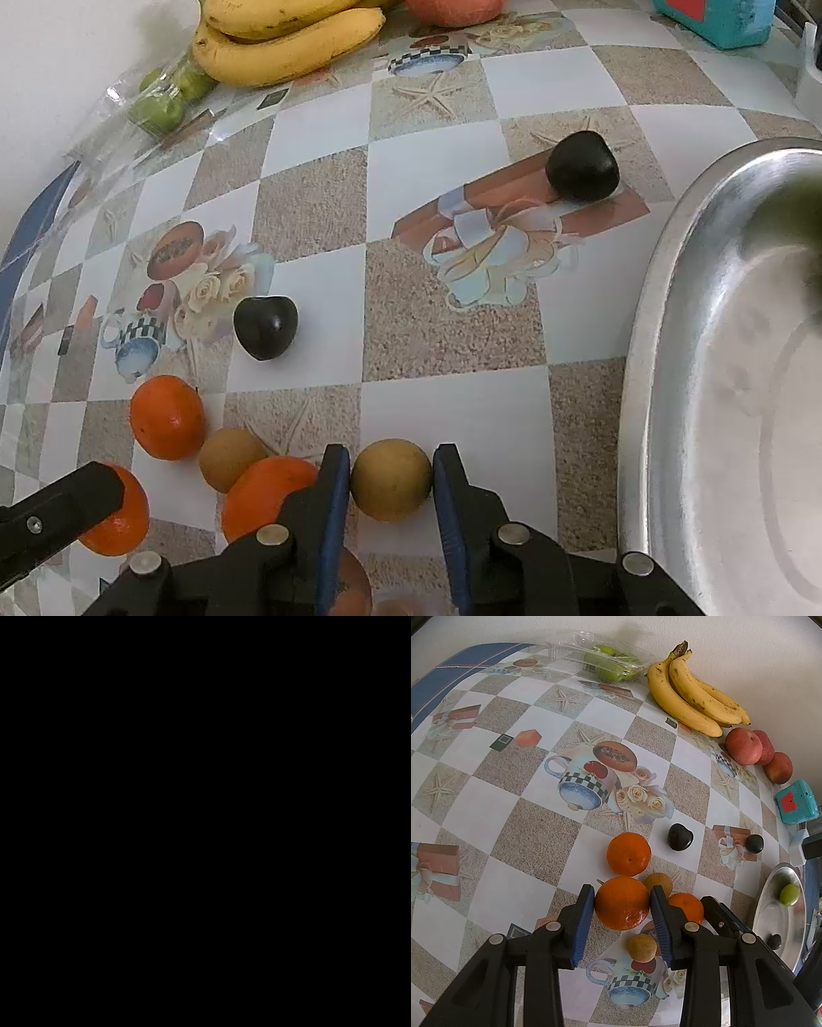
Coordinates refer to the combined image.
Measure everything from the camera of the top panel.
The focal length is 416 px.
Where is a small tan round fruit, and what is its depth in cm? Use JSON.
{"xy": [391, 477], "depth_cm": 11.4}
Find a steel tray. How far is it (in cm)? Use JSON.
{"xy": [657, 319], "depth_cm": 9.2}
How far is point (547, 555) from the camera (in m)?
0.070
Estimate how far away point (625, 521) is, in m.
0.079
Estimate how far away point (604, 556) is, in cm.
10.3
